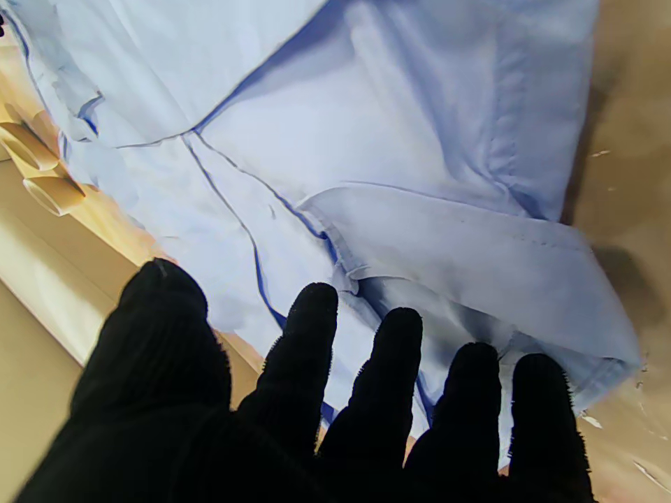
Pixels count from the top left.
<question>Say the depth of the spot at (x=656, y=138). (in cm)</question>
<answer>9.5 cm.</answer>
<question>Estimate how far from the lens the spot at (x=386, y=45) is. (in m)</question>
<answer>0.123 m.</answer>
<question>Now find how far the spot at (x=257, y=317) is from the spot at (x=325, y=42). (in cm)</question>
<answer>25.2 cm.</answer>
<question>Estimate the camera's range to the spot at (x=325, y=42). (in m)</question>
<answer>0.143 m.</answer>
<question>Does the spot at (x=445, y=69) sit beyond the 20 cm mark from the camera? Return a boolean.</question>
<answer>False</answer>
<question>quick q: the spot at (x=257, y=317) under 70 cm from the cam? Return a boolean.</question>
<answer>True</answer>
